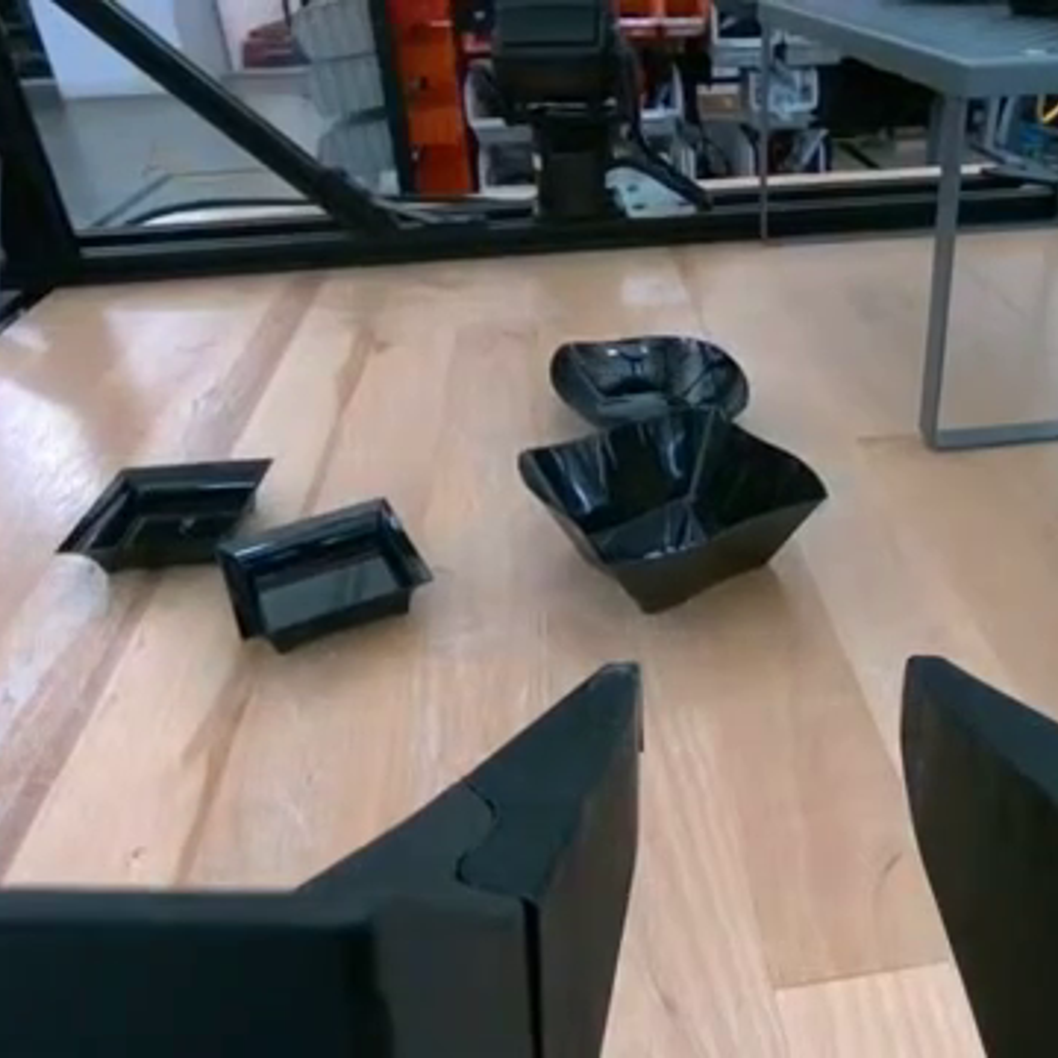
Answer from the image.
The width of the small glossy black plate located at (324,574) is 61 mm.
The direct distance between the small glossy black plate located at (324,574) and the glossy black wavy-edged plate located at (677,498) works out to 133 mm.
Seen from the camera, the small glossy black plate located at (324,574) lies at a depth of 334 mm.
The glossy black wavy-edged plate located at (677,498) has a depth from the camera of 373 mm.
